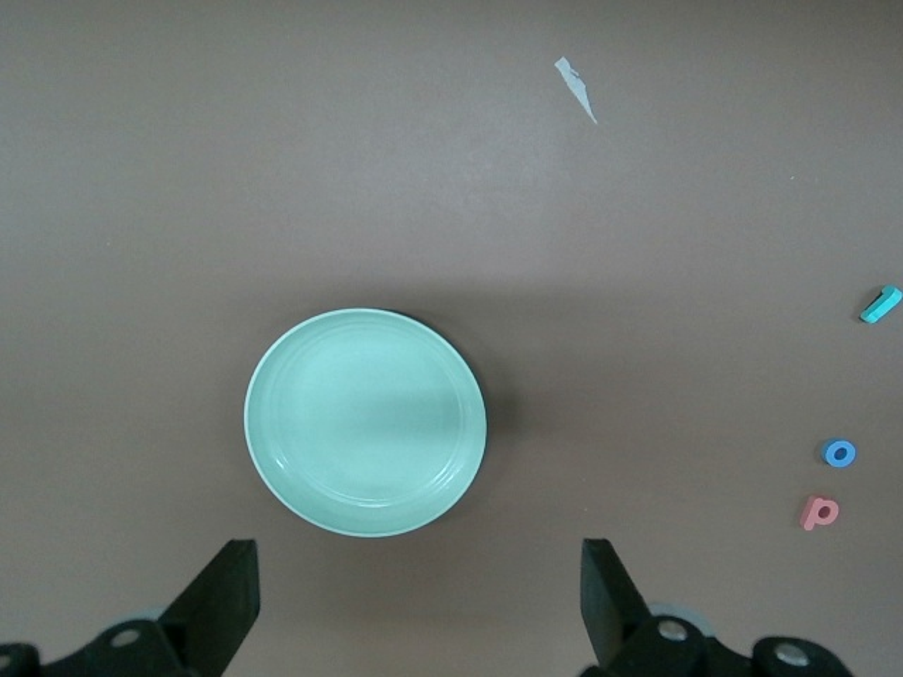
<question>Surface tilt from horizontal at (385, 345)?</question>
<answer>~4°</answer>
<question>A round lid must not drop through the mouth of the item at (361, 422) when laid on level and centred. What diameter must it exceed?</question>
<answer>~19 centimeters</answer>
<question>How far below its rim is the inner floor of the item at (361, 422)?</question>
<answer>~2 centimeters</answer>
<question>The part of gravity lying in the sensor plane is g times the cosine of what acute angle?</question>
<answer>~78°</answer>
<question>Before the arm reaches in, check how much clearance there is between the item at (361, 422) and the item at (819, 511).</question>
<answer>~29 centimeters</answer>
